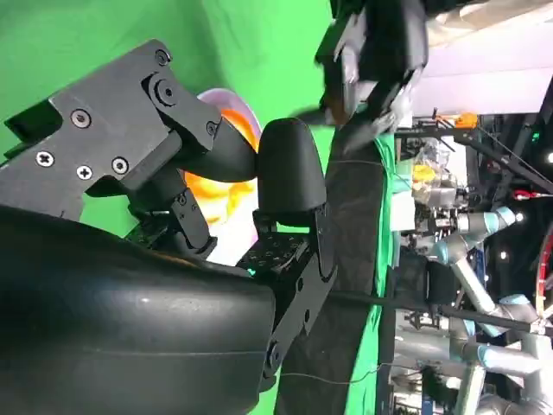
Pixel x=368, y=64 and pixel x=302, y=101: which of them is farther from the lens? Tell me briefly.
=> Given pixel x=368, y=64 and pixel x=302, y=101, the farther one from the lens is pixel x=302, y=101.
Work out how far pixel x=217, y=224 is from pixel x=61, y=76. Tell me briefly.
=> Going straight from pixel x=217, y=224 to pixel x=61, y=76 covers 6.7 inches.
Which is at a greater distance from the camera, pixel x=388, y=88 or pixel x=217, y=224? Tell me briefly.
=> Between pixel x=217, y=224 and pixel x=388, y=88, the one that lies farther from the camera is pixel x=217, y=224.
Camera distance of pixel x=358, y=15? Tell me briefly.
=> From where the picture was taken, pixel x=358, y=15 is about 9.7 inches away.
